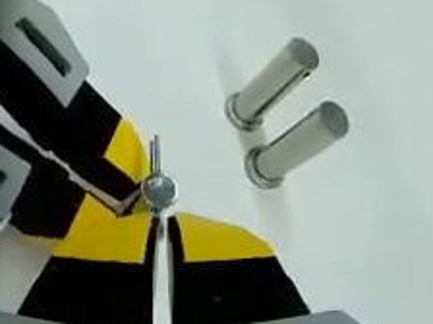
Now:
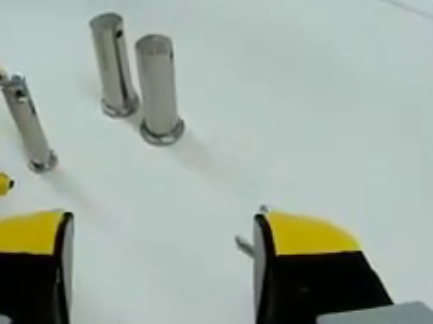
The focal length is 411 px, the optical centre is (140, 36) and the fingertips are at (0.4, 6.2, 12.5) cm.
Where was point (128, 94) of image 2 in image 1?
[260, 115]
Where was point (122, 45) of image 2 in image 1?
[298, 82]
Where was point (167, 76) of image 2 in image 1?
[316, 147]
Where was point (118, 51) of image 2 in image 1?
[290, 83]
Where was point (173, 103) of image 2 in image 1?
[294, 164]
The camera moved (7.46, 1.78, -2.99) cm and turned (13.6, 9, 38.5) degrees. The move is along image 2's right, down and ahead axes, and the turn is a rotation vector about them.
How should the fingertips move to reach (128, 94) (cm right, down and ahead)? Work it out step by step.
In image 1: (260, 115)
Lens distortion: small
Without the rotation = (260, 115) rotated by (-13.6, -9, -38.5) degrees = (256, 135)
Parallax in x = 256 - 128 = 128 px
Pixels from centre = 256 - 140 = 116 px
Depth = (focal length · move right - pixels from centre · move ahead) / parallax = (411 · 7.46 - 116 · (-2.99)) / 128 = (3066.06 - (-346.84)) / 128 = 3412.9 / 128 = 26.7 cm
Right of the camera = (x - centre x) · depth / focal length = (128 - 140) · 26.7 / 411 = -0.8 cm
Down from the camera = (y - centre y) · depth / focal length = (94 - 36) · 26.7 / 411 = 3.8 cm
From the fingertips = (right, down, depth) - fingertips = (-0.8, 3.8, 26.7) - (0.4, 6.2, 12.5) = (-1.2, -2.4, 14.2) cm
Between the fingers? no
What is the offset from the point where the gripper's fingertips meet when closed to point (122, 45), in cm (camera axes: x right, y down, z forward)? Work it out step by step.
In image 1: (298, 82)
Lens distortion: large, but it mostly cancels out here
Without the rotation = (298, 82) rotated by (-13.6, -9, -38.5) degrees = (260, 85)
Parallax in x = 260 - 122 = 138 px
Pixels from centre = 260 - 140 = 120 px
Depth = (focal length · move right - pixels from centre · move ahead) / parallax = (411 · 7.46 - 120 · (-2.99)) / 138 = (3066.06 - (-358.8)) / 138 = 3424.86 / 138 = 24.8 cm
Right of the camera = (x - centre x) · depth / focal length = (122 - 140) · 24.8 / 411 = -1.1 cm
Down from the camera = (y - centre y) · depth / focal length = (45 - 36) · 24.8 / 411 = 0.5 cm
From the fingertips = (right, down, depth) - fingertips = (-1.1, 0.5, 24.8) - (0.4, 6.2, 12.5) = (-1.5, -5.7, 12.3) cm
Between the fingers? no
